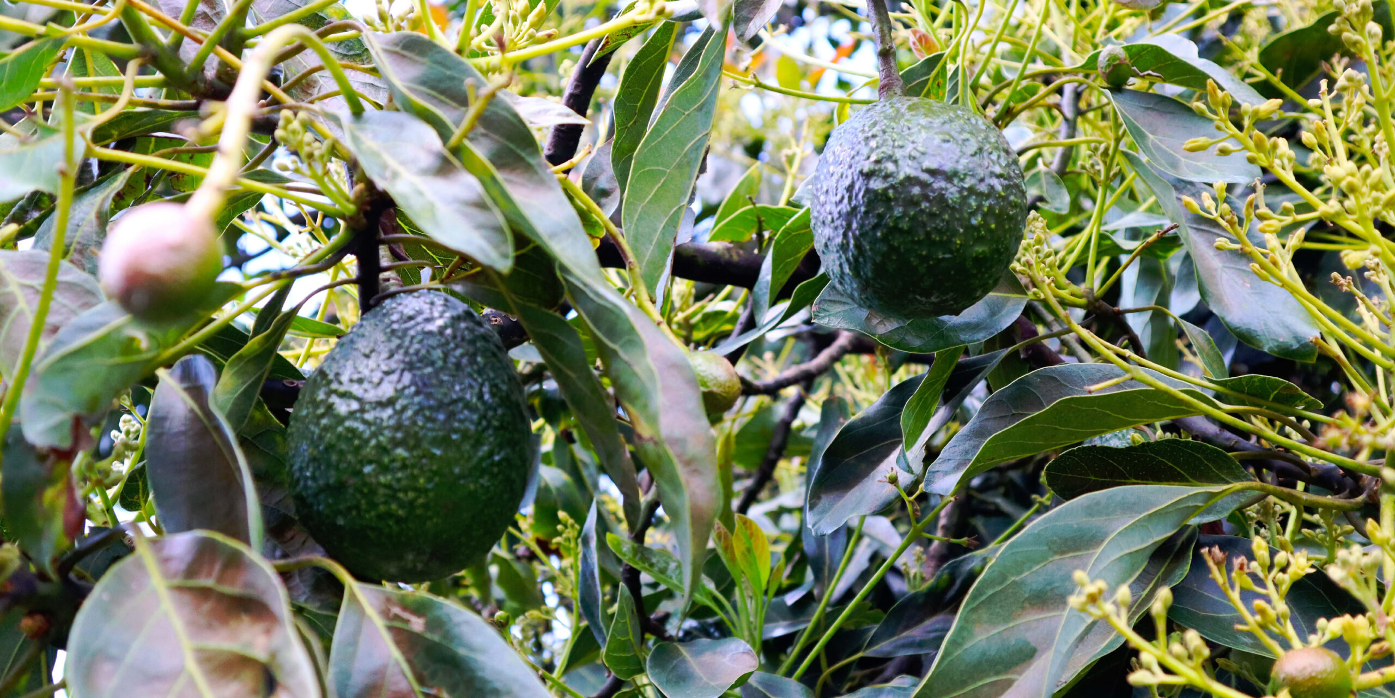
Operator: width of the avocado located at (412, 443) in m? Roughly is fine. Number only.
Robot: 0.07
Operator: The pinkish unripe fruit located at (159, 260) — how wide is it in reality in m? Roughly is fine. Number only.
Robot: 0.03
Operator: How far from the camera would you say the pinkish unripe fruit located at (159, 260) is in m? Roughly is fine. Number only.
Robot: 0.28
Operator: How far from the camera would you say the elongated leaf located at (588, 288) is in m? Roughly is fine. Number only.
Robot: 0.35
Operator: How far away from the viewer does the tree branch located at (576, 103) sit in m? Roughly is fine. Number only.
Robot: 0.55
